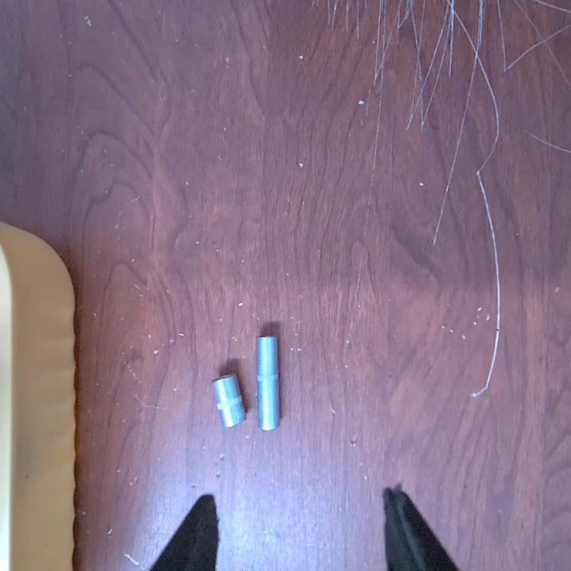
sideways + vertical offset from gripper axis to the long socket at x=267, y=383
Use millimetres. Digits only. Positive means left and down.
24, 46
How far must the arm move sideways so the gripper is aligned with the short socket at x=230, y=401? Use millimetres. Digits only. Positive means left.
43
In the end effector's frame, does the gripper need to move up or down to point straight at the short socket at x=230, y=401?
down
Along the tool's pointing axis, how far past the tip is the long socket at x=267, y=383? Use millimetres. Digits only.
106
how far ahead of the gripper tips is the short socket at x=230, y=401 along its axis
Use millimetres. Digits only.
100
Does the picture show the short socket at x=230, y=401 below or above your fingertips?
above
